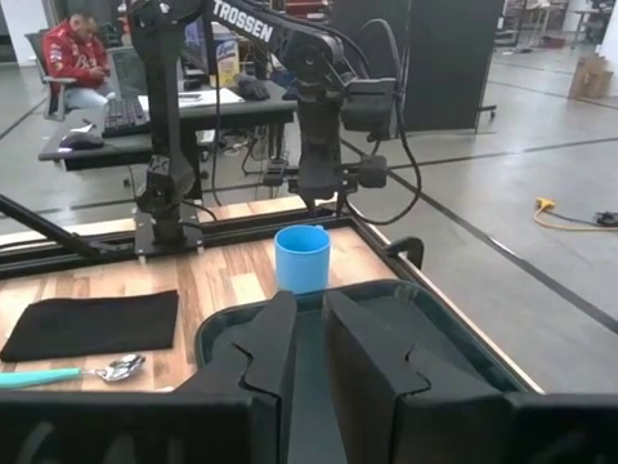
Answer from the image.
Is the blue cup wider than 20 cm in width?

no

If the robot picked up the blue cup, which horizontal direction would it need to carry it to reach the tray at (399, 302)?

right

